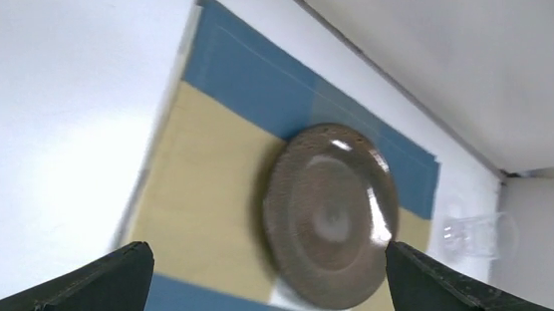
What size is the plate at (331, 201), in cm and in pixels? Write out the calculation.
Real size ≈ 23.8 cm
Edges: (330, 124), (330, 309)
Size in the image = 309 - 124 = 185 px
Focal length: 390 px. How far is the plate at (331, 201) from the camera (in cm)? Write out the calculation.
Distance = focal length · real size / size in the image = 390 · 23.8 / 185 = 50.2 cm
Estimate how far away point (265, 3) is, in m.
0.488
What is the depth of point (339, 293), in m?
0.505
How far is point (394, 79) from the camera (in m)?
0.643
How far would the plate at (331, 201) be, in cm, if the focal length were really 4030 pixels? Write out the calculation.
Distance = focal length · real size / size in the image = 4030 · 23.8 / 185 = 518.5 cm
